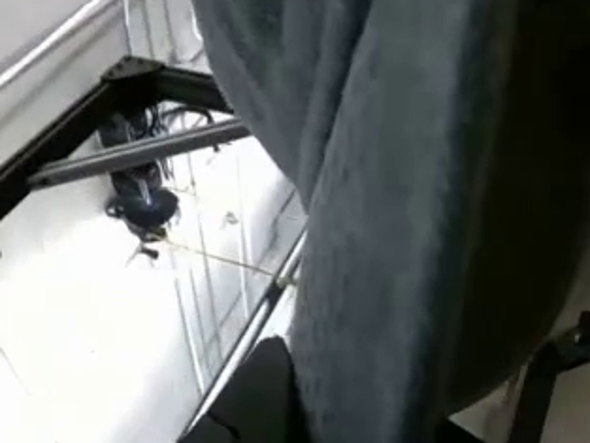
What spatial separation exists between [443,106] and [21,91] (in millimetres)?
2534

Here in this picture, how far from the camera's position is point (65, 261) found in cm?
292.7

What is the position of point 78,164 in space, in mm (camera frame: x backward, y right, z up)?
(-656, -240, 62)

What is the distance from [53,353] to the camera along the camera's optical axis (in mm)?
2997

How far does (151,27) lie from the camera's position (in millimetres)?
3016

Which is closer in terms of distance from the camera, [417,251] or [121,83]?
[417,251]

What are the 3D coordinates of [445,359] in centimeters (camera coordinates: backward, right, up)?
(-6.2, 1.5, -1.4)

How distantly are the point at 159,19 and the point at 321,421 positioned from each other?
324.2cm

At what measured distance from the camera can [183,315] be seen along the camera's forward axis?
4000 millimetres

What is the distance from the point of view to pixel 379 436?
63mm

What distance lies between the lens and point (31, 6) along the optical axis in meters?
2.268

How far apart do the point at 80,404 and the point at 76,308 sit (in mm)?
607

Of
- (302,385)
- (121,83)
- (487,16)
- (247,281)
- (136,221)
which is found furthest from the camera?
(247,281)

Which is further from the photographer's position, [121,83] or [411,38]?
[121,83]

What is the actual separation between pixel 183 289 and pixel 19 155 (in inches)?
131.01

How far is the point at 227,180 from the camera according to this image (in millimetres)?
3940

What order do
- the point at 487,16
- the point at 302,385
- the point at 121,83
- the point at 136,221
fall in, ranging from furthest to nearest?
the point at 136,221, the point at 121,83, the point at 302,385, the point at 487,16

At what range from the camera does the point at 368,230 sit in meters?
0.068

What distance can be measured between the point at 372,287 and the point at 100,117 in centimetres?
73.0

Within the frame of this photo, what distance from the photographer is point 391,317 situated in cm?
6.4

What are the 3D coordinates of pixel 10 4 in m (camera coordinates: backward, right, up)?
(-2.173, -1.044, 0.795)

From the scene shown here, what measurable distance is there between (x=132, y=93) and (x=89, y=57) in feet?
6.747

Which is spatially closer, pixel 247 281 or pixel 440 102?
pixel 440 102
